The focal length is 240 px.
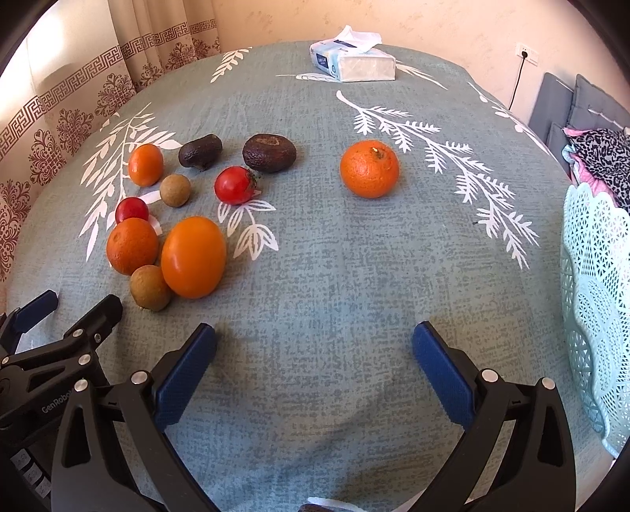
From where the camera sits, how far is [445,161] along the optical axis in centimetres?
17.7

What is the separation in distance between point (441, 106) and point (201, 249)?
320 mm

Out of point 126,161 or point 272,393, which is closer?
point 272,393

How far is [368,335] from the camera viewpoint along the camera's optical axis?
0.358ft

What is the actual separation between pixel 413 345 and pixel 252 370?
0.077m

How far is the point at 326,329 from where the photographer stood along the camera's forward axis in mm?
112

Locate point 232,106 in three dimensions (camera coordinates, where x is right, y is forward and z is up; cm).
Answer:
(-10.1, 24.9, 19.1)

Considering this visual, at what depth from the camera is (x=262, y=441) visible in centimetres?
8.3

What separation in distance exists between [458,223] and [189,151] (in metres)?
0.210

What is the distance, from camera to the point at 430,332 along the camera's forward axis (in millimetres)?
92

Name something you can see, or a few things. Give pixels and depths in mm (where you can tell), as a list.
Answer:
- pale mint lattice basket (594,299)
- grey-green tablecloth (315,256): 134 mm

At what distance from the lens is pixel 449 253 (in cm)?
13.1

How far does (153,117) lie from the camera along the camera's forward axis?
27.0 centimetres

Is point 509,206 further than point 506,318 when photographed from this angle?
Yes

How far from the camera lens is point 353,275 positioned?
127 millimetres

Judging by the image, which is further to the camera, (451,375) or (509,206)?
(509,206)

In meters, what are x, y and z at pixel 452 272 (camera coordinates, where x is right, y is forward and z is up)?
(0.082, 0.124, -0.008)

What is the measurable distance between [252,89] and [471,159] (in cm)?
29.2
